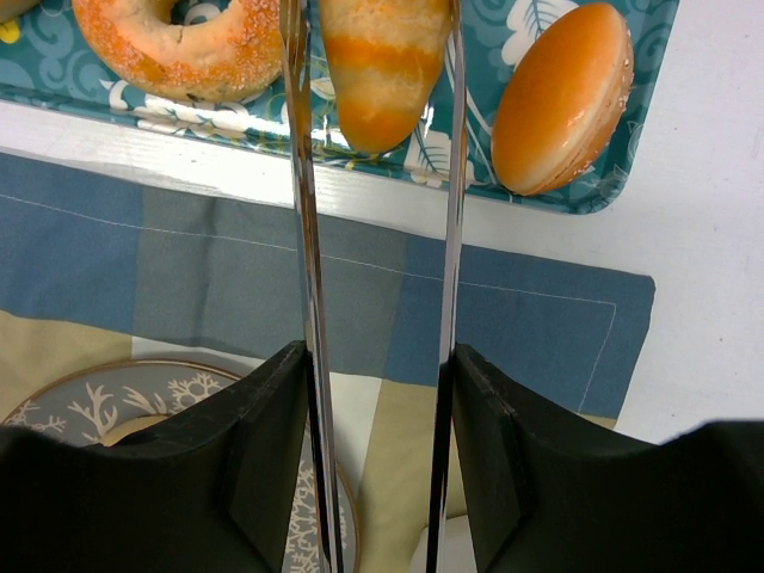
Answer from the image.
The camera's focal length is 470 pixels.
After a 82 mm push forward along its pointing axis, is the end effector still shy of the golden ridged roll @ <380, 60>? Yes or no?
Yes
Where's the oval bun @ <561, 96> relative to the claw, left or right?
Looks like right.
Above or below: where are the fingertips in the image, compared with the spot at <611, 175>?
In the image, the fingertips are below the spot at <611, 175>.
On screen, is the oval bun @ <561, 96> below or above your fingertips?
The oval bun @ <561, 96> appears above the fingertips in the photo.
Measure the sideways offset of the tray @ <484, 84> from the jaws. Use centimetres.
Something like 5.2 cm to the right.
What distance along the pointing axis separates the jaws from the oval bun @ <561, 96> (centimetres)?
10.2 cm.
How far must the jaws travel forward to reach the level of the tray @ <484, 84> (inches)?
Looks like 5.8 in.
